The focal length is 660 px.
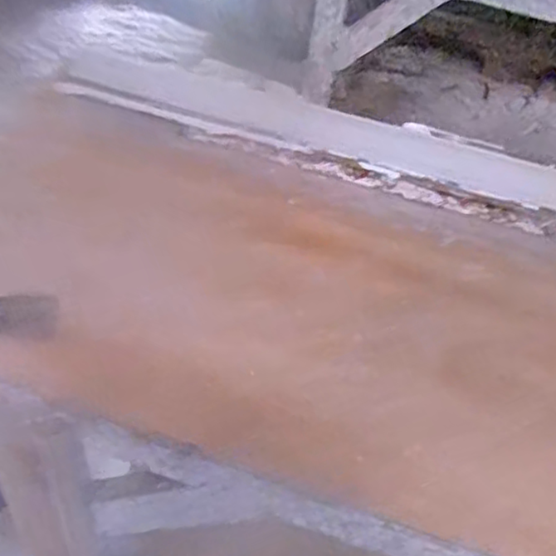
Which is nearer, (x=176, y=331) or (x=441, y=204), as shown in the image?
(x=176, y=331)

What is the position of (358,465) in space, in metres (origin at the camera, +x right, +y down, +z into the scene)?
(0.078, 0.184, 0.652)

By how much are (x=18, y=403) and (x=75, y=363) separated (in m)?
0.070

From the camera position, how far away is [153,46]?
107.43 inches

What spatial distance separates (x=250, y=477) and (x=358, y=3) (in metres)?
1.386

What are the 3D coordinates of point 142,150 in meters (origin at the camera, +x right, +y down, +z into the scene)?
(-0.187, -0.175, 0.913)

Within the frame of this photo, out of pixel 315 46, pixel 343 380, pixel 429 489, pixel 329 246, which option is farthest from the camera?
pixel 315 46

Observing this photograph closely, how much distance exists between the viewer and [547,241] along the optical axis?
900 millimetres

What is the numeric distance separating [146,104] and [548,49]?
216.6 centimetres

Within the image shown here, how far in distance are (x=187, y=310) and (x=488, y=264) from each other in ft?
1.304

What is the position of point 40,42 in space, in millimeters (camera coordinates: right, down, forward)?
(-945, -934, 2621)

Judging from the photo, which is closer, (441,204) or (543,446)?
(543,446)

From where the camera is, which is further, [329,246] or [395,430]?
[329,246]

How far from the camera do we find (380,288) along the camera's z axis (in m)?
0.808

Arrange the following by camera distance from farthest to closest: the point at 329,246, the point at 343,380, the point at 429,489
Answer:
the point at 329,246 > the point at 343,380 > the point at 429,489

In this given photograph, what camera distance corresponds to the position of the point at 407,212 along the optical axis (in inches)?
35.62

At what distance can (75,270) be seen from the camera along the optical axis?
0.756 meters

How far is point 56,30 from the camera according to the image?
8.576ft

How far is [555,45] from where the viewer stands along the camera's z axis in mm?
2606

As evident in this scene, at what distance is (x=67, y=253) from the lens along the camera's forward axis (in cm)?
77.2

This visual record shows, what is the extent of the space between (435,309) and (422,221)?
0.494 feet

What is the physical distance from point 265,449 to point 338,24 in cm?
138.1

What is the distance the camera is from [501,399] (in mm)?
721
